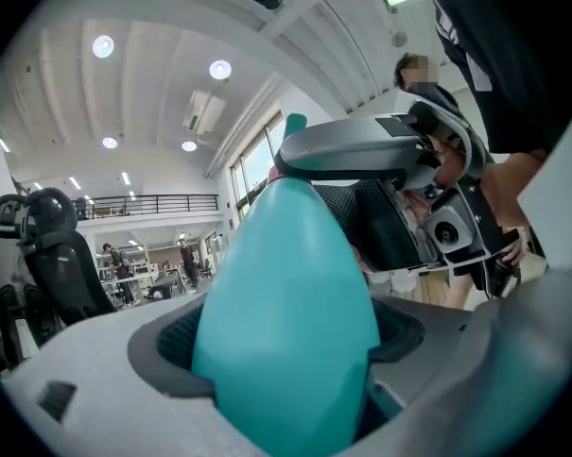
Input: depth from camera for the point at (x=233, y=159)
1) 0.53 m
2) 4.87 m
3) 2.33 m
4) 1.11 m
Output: 2)
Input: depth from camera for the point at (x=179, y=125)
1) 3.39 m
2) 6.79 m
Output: 1)
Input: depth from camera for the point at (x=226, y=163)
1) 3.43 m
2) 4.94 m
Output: 2)
